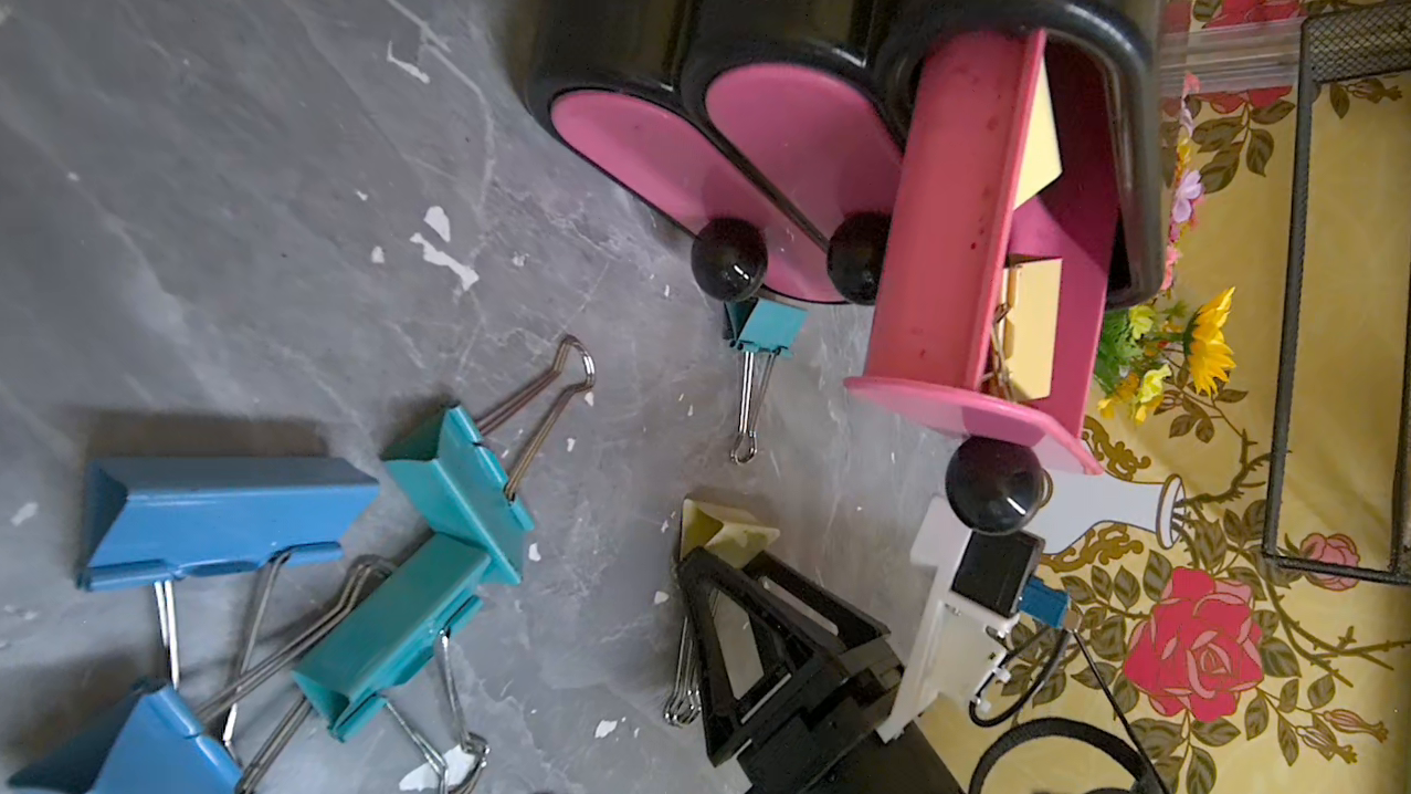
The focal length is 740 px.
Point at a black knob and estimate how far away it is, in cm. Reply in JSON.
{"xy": [994, 472], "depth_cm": 22.6}
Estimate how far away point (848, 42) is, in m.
0.182
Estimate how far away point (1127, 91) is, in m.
0.170
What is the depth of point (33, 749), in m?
0.148
